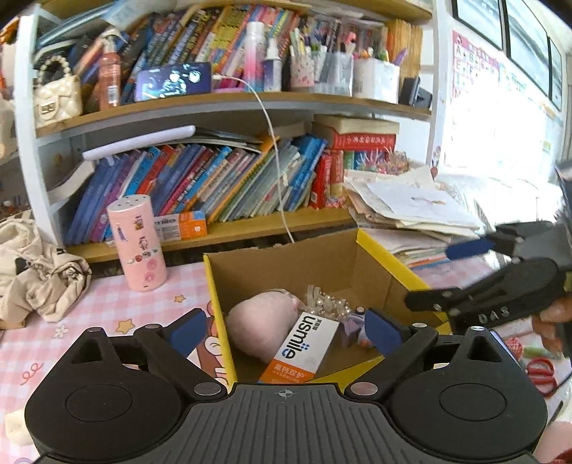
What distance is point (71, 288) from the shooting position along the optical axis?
1.269 ft

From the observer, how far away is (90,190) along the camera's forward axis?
18.31 inches

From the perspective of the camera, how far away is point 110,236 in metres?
0.519

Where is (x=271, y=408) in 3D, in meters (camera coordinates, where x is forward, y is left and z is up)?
(0.054, 0.004, -0.037)

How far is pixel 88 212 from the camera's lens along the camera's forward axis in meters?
0.482

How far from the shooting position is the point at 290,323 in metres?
0.337

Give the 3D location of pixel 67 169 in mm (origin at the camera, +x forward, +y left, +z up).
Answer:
(505, 582, 205)

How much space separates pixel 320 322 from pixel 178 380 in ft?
0.970

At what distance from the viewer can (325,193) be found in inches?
26.69

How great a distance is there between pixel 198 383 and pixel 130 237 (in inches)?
16.12

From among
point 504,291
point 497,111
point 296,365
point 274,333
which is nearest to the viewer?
point 504,291

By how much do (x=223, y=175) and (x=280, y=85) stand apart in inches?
9.09

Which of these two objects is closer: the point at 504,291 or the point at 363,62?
the point at 504,291

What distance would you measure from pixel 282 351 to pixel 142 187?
44.9 centimetres

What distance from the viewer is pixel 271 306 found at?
1.082 feet

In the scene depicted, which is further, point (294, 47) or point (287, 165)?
point (287, 165)

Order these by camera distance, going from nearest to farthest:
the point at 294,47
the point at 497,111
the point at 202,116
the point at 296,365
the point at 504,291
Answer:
the point at 504,291
the point at 296,365
the point at 294,47
the point at 202,116
the point at 497,111

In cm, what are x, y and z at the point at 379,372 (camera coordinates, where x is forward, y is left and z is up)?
(6.7, -2.6, -3.6)

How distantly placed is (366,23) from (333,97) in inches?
10.10

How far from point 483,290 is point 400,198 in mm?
436

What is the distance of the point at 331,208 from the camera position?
2.294 ft

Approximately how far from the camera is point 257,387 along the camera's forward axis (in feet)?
0.202

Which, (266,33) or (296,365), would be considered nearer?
(296,365)
